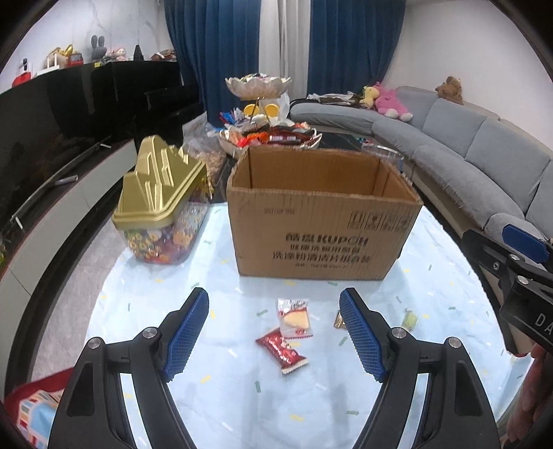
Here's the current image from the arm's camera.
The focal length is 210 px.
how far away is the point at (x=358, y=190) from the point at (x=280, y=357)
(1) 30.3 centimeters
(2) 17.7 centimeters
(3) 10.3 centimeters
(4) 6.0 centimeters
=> (1) 30.3 centimeters
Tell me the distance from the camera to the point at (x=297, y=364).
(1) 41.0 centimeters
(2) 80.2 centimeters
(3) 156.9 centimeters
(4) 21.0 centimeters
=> (4) 21.0 centimeters
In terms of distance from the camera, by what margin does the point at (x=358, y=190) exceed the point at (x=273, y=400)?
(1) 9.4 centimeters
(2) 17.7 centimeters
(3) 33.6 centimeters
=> (2) 17.7 centimeters
